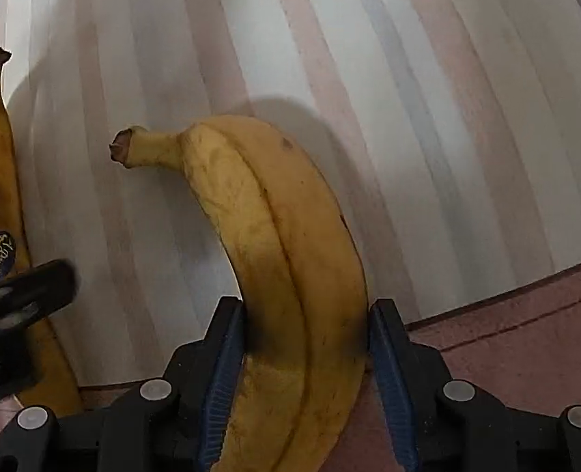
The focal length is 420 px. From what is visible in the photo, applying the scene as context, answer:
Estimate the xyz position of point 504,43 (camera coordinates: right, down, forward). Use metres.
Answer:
(0.066, -0.059, 0.108)

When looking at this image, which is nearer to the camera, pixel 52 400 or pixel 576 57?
pixel 576 57

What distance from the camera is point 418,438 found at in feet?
0.22

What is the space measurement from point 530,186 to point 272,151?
77 mm

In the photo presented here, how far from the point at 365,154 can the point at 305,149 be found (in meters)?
0.02

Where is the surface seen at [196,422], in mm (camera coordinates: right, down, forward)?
(-17, 35, 72)

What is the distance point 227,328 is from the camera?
10.0 cm

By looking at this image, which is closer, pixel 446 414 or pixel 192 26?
pixel 446 414

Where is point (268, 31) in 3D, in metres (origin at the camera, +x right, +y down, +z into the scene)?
(-0.008, -0.069, 0.132)

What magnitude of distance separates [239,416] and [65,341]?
99mm

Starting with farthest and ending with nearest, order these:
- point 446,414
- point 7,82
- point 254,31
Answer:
1. point 7,82
2. point 254,31
3. point 446,414

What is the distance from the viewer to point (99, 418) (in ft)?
0.23

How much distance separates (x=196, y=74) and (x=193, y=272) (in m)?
0.07

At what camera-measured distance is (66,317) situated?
16.3 cm

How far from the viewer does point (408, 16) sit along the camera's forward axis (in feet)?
0.38

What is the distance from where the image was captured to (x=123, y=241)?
15.1 cm

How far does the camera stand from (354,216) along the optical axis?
12.5 cm

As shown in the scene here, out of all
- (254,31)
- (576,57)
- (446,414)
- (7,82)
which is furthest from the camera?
(7,82)

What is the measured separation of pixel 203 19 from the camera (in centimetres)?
13.9

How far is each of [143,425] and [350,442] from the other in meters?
0.08

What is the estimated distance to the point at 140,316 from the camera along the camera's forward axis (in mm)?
149

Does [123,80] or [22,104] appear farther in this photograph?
[22,104]

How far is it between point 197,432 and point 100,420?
2.0cm
